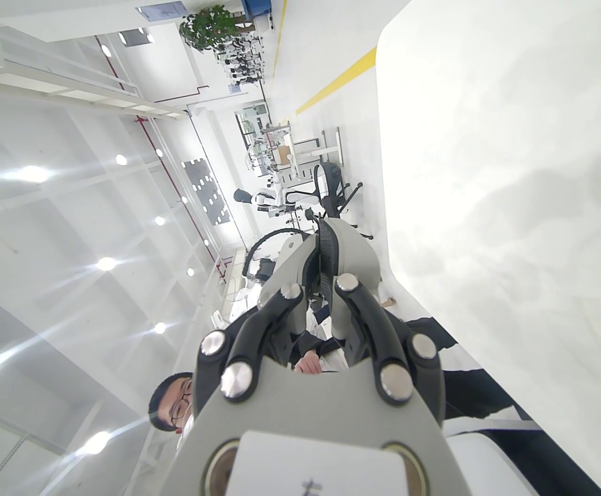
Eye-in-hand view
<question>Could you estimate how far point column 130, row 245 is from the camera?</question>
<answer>4.17 m</answer>
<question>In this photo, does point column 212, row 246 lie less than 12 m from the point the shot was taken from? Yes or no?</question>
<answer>yes</answer>
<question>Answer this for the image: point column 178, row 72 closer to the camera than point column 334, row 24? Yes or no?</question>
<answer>no</answer>
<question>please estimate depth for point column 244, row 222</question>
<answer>6.95 m</answer>
